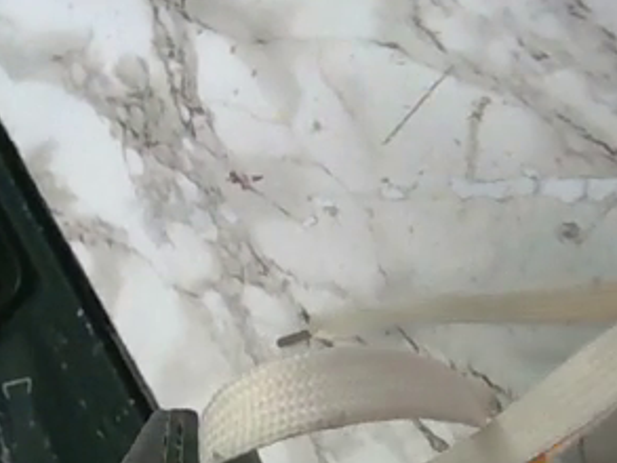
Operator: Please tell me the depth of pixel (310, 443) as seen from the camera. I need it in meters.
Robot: about 0.295 m
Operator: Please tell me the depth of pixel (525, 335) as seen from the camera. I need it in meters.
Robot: about 0.268 m
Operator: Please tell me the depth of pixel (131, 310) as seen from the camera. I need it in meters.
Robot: about 0.343 m
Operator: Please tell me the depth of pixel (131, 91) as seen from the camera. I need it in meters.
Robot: about 0.368 m
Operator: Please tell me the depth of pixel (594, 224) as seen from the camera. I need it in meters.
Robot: about 0.267 m
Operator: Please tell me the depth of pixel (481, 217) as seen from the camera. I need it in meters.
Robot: about 0.283 m
